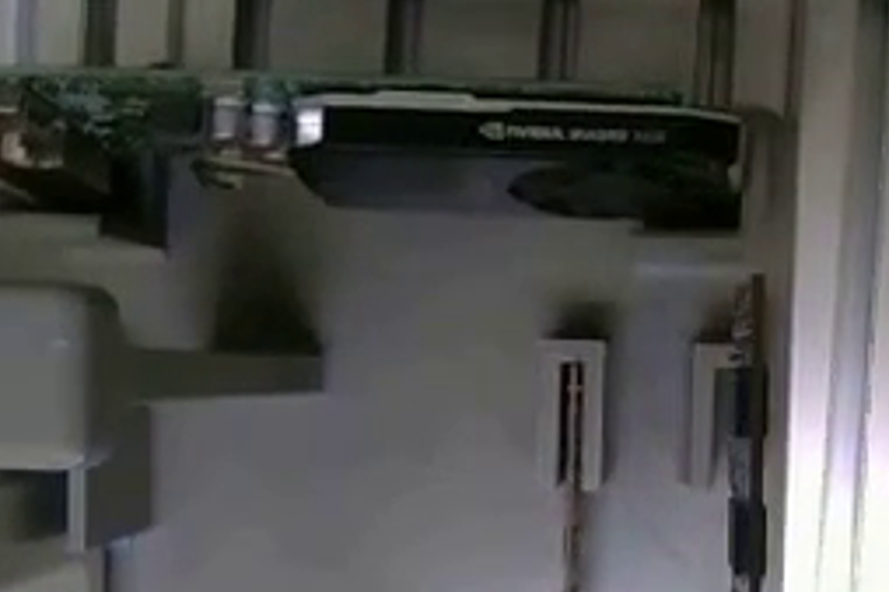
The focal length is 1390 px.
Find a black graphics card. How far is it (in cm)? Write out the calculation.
Location: (649, 166)
Endpoints: (296, 140), (740, 171)
Apparent span = √((740 − 296)² + (171 − 140)²) = 445 px
Actual span ≈ 8.9 cm
Depth = focal length × actual span ÷ apparent span = 1390 × 8.9 ÷ 445 = 27.8 cm
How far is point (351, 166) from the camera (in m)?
0.281
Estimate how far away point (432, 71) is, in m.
0.348
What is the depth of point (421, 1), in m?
0.348
